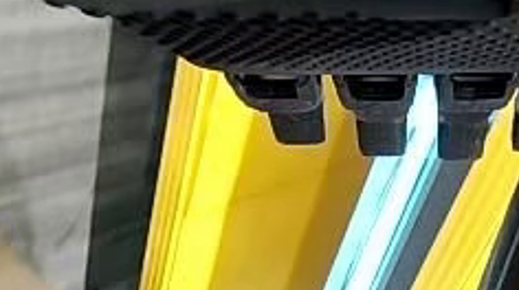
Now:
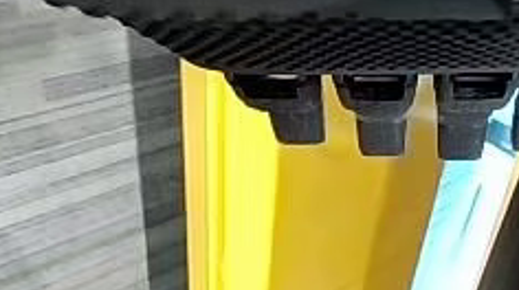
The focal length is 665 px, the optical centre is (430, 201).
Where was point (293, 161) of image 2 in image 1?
hidden
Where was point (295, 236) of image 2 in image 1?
hidden
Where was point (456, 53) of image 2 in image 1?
on the gripper
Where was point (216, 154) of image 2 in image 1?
out of view
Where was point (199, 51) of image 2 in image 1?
on the gripper
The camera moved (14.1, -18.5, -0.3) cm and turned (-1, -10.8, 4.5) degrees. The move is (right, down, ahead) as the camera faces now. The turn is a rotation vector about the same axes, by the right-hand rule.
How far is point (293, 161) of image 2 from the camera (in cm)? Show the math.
In image 1: hidden, so can't triangulate
Depth by eye ≈ 80.2 cm
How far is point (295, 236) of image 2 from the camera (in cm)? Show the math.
In image 1: hidden, so can't triangulate
Depth by eye ≈ 88.6 cm
